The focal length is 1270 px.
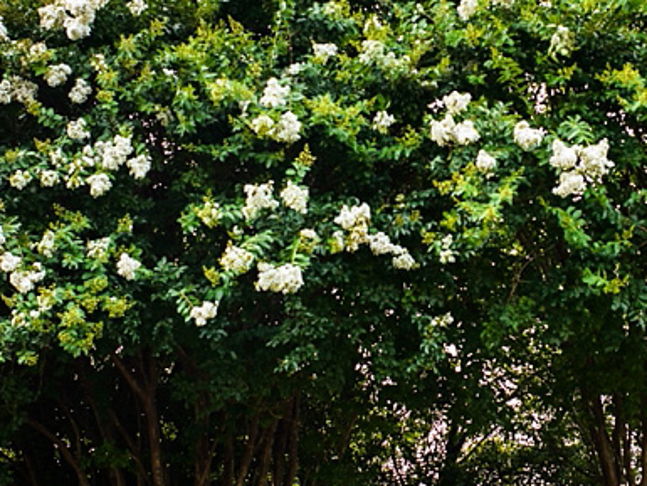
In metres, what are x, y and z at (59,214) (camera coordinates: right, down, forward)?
(-2.20, -0.24, 10.99)

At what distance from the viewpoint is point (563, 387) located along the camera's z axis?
13619 mm

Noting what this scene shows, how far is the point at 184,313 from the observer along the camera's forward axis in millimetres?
10435

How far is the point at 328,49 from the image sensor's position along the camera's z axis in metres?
10.8

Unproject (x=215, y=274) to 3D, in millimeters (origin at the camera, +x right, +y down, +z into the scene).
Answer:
(-843, 253, 10232)

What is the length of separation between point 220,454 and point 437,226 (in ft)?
22.1

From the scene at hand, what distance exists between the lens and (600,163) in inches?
393

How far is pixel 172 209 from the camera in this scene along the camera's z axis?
1169 centimetres

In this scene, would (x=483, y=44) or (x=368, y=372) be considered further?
(x=368, y=372)

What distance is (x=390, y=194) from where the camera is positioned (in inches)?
427

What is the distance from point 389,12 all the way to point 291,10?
98 centimetres

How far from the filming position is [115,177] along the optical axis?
11.1m

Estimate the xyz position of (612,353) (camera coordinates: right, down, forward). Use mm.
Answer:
(2782, 1071, 12029)

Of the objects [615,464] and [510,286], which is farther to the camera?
[615,464]

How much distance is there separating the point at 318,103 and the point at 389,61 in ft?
2.31

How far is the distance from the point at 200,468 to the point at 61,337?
406 cm

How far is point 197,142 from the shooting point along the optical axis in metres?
11.4

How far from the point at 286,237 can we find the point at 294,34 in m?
2.12

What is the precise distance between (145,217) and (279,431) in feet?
13.5

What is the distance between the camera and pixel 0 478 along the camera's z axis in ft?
43.8

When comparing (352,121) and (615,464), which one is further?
(615,464)
